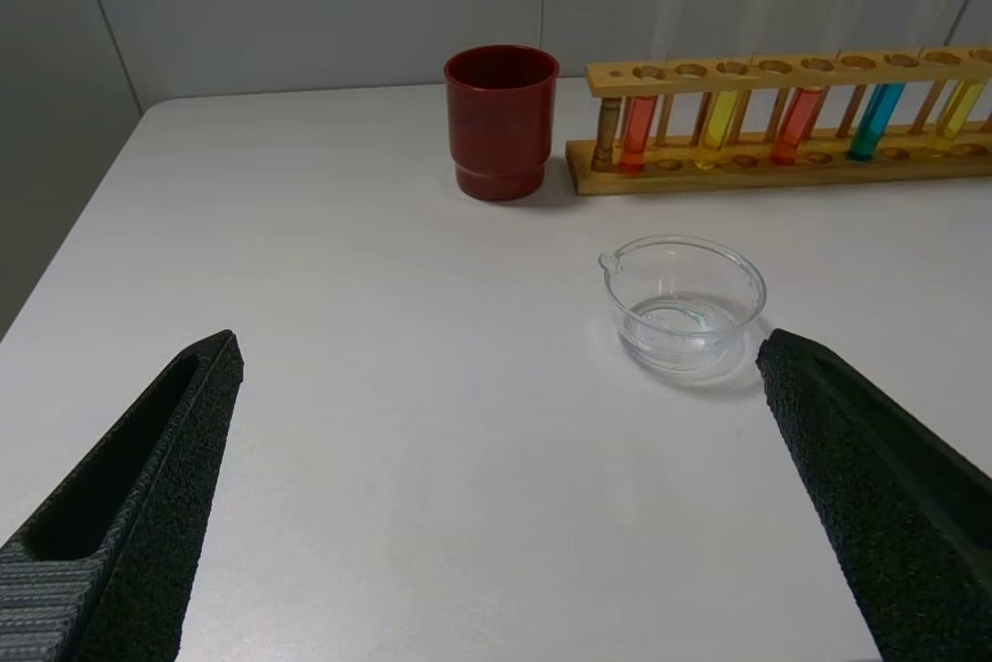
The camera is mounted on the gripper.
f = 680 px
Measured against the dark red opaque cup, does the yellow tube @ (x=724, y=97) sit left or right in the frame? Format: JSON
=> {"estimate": "right"}
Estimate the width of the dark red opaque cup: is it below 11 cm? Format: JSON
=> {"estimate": true}
